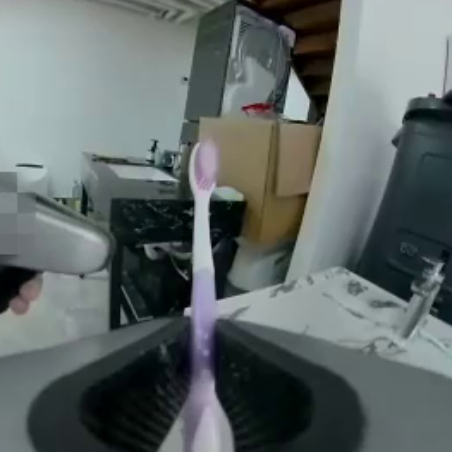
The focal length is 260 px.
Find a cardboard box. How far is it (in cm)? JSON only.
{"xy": [265, 158], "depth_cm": 89.6}
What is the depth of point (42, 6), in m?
2.20
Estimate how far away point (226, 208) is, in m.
0.92
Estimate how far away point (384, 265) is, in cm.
77.7
